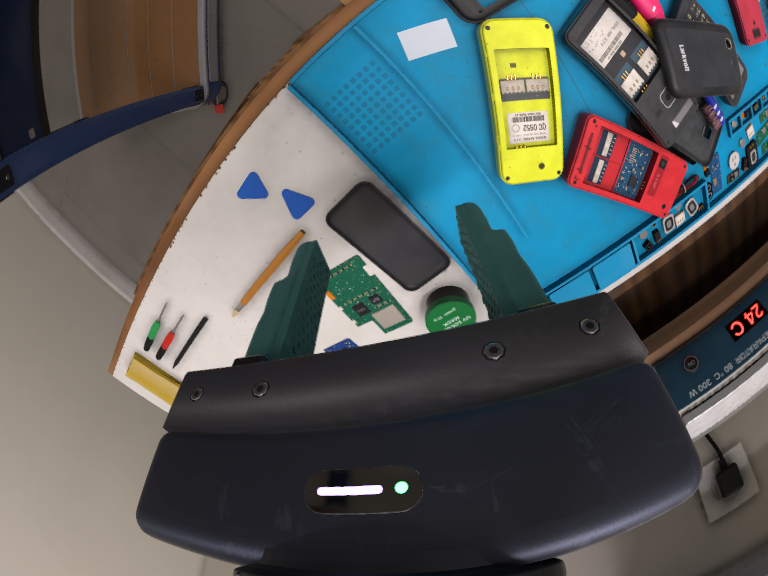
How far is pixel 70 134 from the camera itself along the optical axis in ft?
0.950

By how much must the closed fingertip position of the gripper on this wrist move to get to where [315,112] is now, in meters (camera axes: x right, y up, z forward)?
(-0.046, 0.088, 0.030)

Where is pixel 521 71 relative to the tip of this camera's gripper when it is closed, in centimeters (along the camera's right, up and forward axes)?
(8.2, 11.1, 0.4)

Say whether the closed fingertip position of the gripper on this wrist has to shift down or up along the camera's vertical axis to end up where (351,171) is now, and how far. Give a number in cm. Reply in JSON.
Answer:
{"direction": "up", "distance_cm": 5.8}

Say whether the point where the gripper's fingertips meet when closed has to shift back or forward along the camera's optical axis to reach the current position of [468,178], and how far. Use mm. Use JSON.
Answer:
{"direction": "forward", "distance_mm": 61}

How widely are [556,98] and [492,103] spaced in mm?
44

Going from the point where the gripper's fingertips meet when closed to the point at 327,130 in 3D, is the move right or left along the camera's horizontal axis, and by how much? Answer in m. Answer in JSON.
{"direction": "left", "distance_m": 0.040}

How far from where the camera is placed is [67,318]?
0.911 metres

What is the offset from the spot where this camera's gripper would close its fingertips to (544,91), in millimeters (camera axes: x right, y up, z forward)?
(99, 102, 10)

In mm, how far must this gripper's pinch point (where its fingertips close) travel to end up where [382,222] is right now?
91

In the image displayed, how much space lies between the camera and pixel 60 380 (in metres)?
0.779

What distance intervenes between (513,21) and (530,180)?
4.21 inches

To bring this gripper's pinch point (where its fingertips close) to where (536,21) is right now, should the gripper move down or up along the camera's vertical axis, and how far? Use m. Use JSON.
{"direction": "up", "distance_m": 0.135}

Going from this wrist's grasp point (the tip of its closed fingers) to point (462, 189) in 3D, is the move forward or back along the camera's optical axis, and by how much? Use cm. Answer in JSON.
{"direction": "forward", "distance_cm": 6.7}

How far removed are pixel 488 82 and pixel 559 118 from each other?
0.172 feet

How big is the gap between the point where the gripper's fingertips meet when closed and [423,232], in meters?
0.094

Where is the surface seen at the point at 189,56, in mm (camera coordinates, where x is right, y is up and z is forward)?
(-507, 603, 582)

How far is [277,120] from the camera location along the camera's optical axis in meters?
0.191

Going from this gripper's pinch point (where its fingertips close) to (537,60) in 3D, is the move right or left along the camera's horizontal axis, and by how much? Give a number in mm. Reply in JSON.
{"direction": "right", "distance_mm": 92}

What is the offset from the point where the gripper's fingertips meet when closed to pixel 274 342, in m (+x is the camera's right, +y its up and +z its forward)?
(-0.038, -0.040, -0.052)
